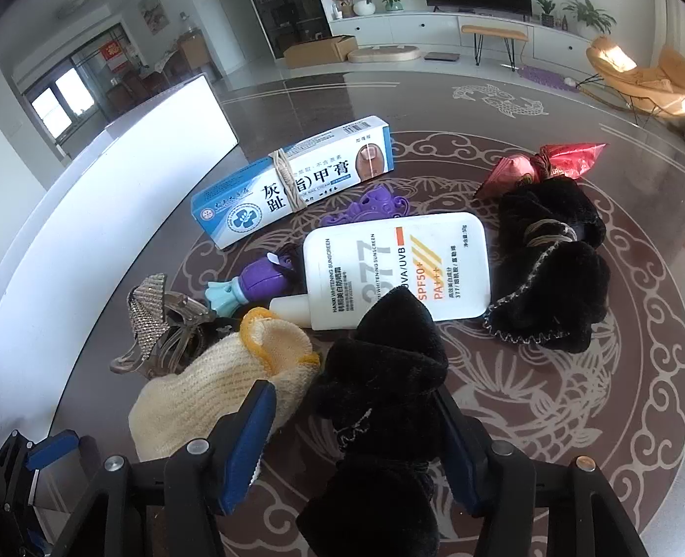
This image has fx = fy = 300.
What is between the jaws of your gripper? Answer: A black velvety cloth item
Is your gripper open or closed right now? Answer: My gripper is open.
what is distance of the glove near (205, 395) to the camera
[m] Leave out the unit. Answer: 0.112
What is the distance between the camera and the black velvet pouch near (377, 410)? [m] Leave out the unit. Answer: 0.092
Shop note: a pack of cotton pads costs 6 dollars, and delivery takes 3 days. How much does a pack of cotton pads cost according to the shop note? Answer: A pack of cotton pads costs 6 dollars.
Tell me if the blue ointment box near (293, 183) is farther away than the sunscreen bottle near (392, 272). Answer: yep
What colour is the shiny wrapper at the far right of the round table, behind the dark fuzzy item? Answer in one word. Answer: Red
